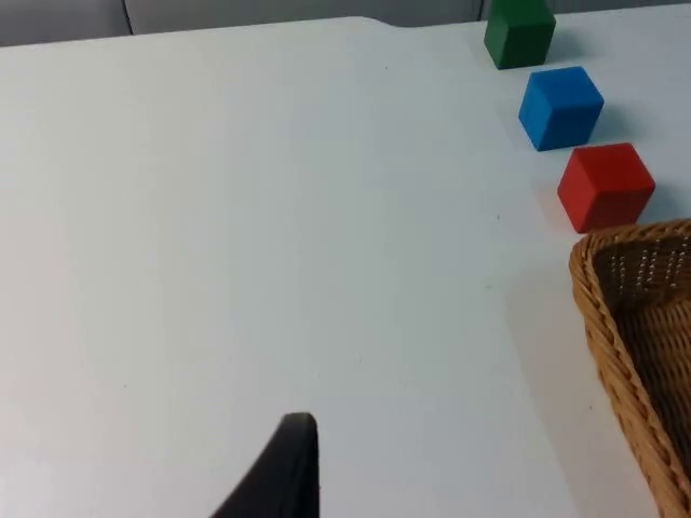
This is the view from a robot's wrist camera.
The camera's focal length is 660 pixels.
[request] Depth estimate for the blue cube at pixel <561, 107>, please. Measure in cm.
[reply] 56.4 centimetres, roughly.
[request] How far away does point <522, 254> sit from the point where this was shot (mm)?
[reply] Depth: 533 millimetres.
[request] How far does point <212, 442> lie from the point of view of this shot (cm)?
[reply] Somewhere near 43.7 centimetres.
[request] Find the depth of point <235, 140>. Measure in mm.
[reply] I'd estimate 604 millimetres.
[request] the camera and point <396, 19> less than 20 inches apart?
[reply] No
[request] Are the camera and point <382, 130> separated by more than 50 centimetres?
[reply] Yes
